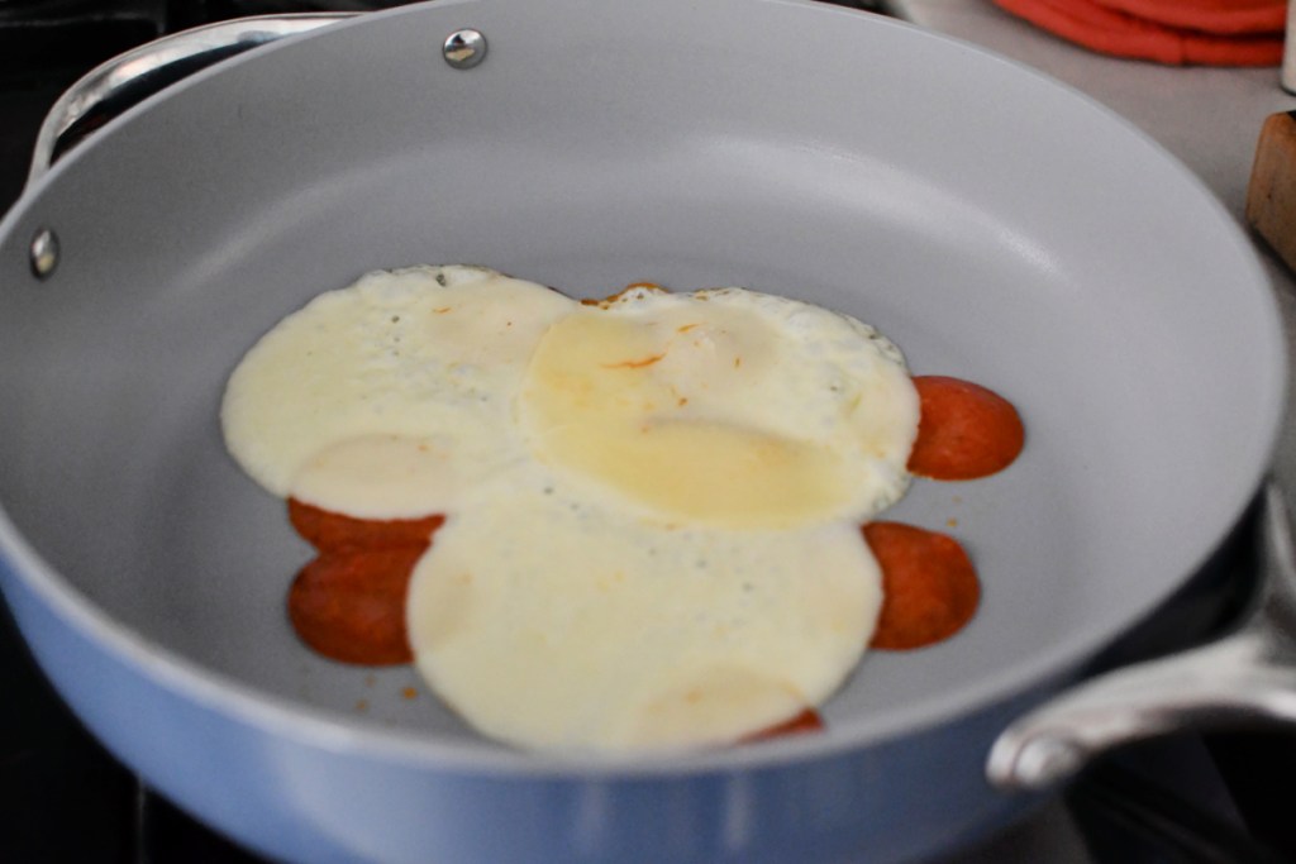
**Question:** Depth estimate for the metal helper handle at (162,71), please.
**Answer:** Its depth is about 53.3 cm.

